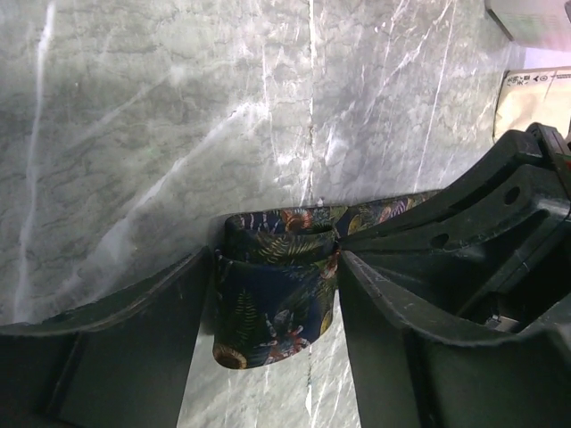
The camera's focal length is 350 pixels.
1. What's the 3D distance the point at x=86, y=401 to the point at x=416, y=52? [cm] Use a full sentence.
The vector from the point at x=86, y=401 to the point at x=416, y=52 has a length of 30.3cm.
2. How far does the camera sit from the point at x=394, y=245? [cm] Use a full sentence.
From the lens, the point at x=394, y=245 is about 16.4cm away.
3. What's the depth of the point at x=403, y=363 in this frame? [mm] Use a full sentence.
The distance from the camera to the point at x=403, y=363 is 67mm.
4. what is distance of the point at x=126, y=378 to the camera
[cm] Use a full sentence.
The distance between the lens and the point at x=126, y=378 is 7.7cm.
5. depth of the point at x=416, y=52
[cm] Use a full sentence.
The distance between the lens and the point at x=416, y=52 is 27.5cm.
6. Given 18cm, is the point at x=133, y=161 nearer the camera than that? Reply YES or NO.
YES
